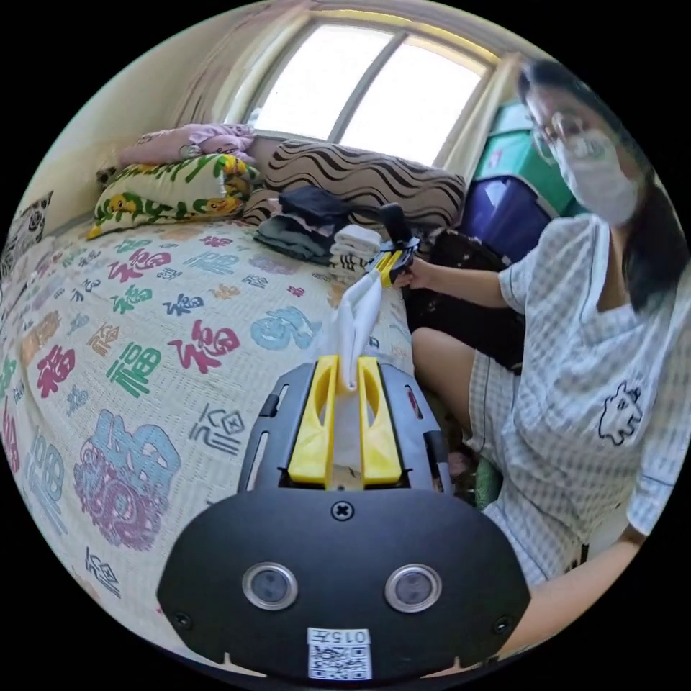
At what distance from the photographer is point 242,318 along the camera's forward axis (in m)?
0.424

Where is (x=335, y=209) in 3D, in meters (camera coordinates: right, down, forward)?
(-0.053, -0.614, 0.742)

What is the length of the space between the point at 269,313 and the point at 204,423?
30.3cm

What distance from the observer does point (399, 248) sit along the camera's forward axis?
0.407 metres

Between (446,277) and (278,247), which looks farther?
(278,247)

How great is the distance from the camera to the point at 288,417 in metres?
0.080

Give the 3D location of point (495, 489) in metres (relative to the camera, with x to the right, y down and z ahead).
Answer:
(0.355, 0.326, 0.340)

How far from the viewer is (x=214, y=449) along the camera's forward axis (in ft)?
0.761

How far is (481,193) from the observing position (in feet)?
2.307

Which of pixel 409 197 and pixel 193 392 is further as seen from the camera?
pixel 409 197

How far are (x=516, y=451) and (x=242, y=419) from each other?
0.505m

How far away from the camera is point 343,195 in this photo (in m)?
0.893

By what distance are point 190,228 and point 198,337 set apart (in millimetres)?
823

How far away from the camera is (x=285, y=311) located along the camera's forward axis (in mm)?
500

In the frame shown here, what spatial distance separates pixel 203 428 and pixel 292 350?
23.3 cm

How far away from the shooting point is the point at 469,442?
0.455 meters

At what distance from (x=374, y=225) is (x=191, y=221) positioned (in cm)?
102.1

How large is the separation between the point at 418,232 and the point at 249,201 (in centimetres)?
102.5

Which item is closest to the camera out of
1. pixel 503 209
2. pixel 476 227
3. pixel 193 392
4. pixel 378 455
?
pixel 378 455

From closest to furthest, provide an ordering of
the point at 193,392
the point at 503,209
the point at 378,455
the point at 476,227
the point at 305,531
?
the point at 305,531 < the point at 378,455 < the point at 193,392 < the point at 503,209 < the point at 476,227

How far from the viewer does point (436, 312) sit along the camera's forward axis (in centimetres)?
87.4

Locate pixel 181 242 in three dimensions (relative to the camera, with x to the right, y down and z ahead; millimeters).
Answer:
(-658, -436, 566)

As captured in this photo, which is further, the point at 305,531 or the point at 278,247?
the point at 278,247
